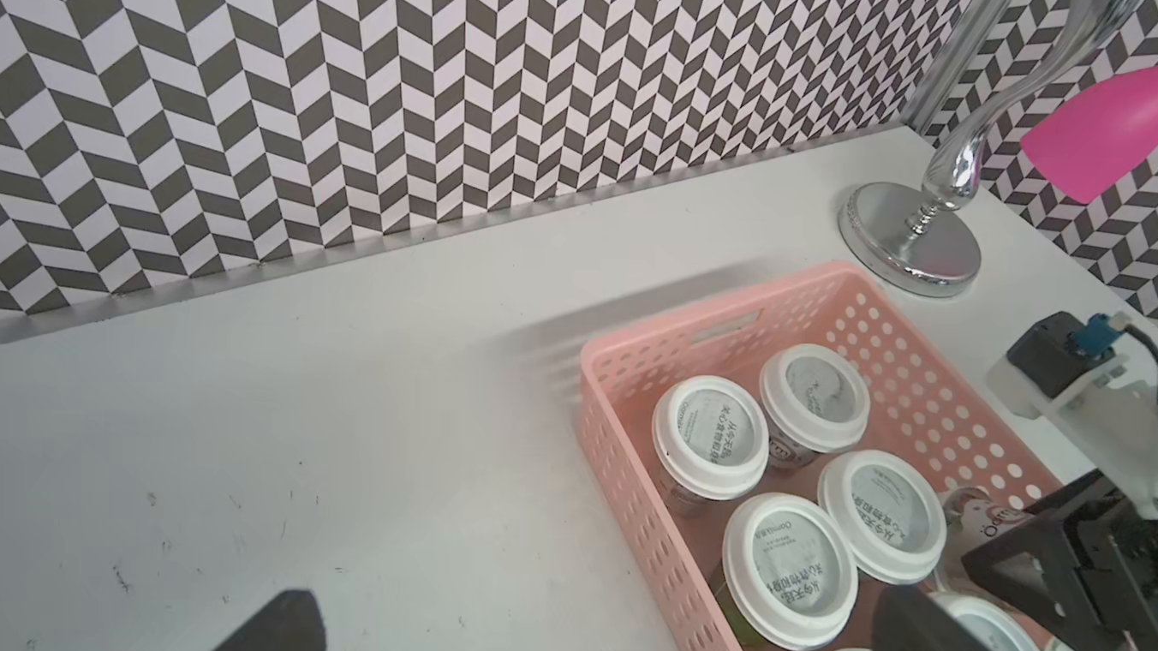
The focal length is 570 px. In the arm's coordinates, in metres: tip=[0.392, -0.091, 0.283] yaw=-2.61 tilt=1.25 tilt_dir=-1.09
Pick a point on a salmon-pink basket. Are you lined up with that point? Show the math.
Salmon-pink basket: at (623, 436)
Where the gripper would land if lowered vertically: below the picture
Gap right in the picture: about 0.061 m
Gap up in the picture: about 0.138 m
Picture right, in the arm's axes = (cos(yaw), sin(yaw)) = (cos(-2.61), sin(-2.61)) = (-0.862, -0.507)
Picture up, in the arm's axes = (-sin(yaw), cos(yaw)) = (0.507, -0.862)
Move = gap right * picture right + gap up * picture up = 0.061 * (-0.862, -0.507) + 0.138 * (0.507, -0.862) = (0.017, -0.150) m
Target = tip + move = (0.392, -0.091) + (0.017, -0.150) = (0.409, -0.241) m
Length of the move = sqrt(0.017^2 + (-0.150)^2) = 0.151 m
Lined up (within 0.02 m)? 0.151 >= 0.02, so no
